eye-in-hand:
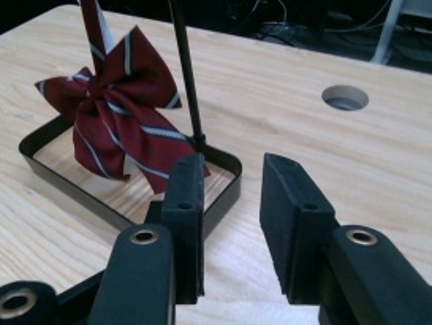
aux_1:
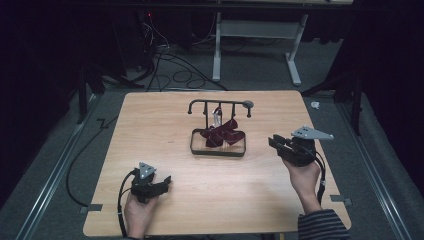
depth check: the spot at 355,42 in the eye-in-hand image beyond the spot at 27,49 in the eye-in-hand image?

Yes

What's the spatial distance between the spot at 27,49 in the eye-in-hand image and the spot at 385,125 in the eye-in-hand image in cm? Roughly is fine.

50

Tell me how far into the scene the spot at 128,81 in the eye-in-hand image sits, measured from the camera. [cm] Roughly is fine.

23

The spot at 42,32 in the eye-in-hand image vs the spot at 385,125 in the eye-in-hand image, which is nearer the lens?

spot at 385,125 in the eye-in-hand image

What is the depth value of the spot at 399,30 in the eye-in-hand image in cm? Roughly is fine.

179

